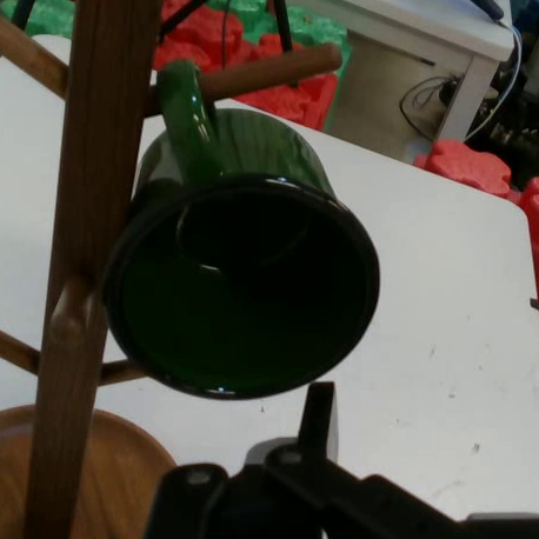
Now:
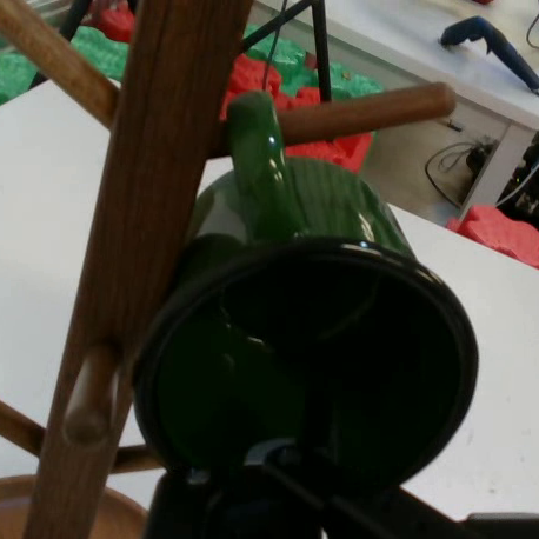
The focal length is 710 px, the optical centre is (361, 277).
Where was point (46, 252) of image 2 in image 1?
[29, 211]
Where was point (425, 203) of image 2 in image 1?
[401, 140]
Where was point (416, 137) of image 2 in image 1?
[388, 74]
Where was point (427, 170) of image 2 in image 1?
[402, 107]
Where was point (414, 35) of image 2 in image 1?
out of view
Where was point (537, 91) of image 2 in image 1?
[499, 21]
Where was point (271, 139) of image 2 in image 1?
[193, 98]
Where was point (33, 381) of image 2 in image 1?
[29, 328]
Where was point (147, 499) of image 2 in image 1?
[141, 421]
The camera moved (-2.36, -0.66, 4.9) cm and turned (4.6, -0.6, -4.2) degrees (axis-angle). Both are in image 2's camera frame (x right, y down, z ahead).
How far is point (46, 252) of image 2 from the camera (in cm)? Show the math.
In image 1: (29, 211)
Lens distortion: small
Corrected for the turn = (29, 211) rotated by (-4.6, 0.6, 4.2) degrees = (43, 245)
Shift in y = 245 − 252 = -7 px, too small to triangulate
Estimated depth ≈ 53.8 cm
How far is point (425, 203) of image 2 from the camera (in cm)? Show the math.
In image 1: (401, 140)
Lens distortion: small
Corrected for the turn = (401, 140) rotated by (-4.6, 0.6, 4.2) degrees = (416, 202)
Shift in x = 416 − 425 = -9 px, too small to triangulate
Estimated depth ≈ 207.1 cm
